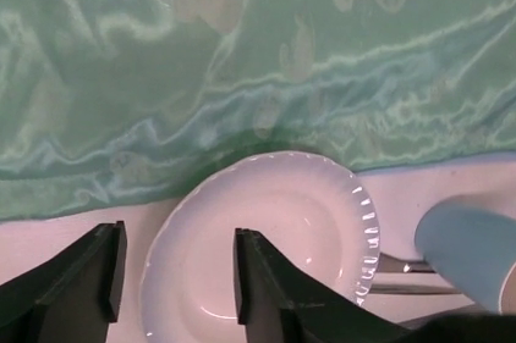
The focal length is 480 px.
Q: how far ahead of the gripper tips is the white plate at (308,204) along its axis
A: Still 0.148 metres.
Q: Before grasping the white plate, should you move the gripper right?
A: Yes.
Q: In which direction and by how much should the end effector translate sideways to align with the cloth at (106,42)?
A: 0.050 metres left or so.
Q: What's the distance between the gripper's fingertips and the blue cup?
A: roughly 0.339 metres
Q: How much more forward travel do the fingers need to be level with the cloth?
A: Approximately 0.172 metres.
